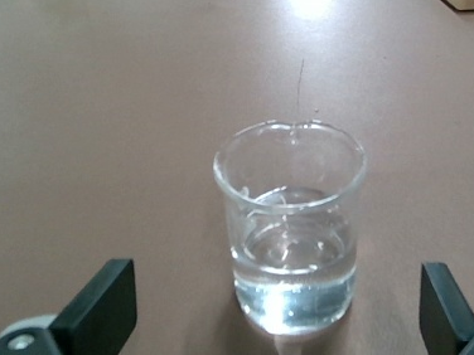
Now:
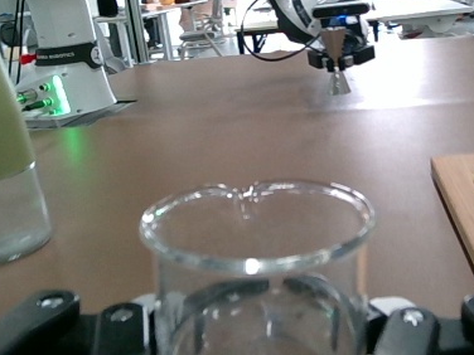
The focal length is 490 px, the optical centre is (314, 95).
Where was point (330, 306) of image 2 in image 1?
moved
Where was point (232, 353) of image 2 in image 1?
on the gripper
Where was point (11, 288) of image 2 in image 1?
out of view
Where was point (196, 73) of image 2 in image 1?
out of view
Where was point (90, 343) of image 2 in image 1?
on the gripper
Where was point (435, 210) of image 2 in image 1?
out of view
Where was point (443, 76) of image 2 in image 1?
out of view
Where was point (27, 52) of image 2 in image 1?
out of view
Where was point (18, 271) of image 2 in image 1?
out of view
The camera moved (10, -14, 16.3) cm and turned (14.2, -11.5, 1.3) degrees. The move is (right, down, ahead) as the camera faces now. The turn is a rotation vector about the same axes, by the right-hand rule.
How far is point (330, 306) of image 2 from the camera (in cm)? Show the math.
Same point in image 1: it moved, so can't triangulate
Depth by eye ≈ 11.1 cm
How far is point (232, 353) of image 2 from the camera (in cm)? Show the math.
Same point in image 1: it moves with the camera, so can't triangulate
Depth by eye ≈ 9.7 cm
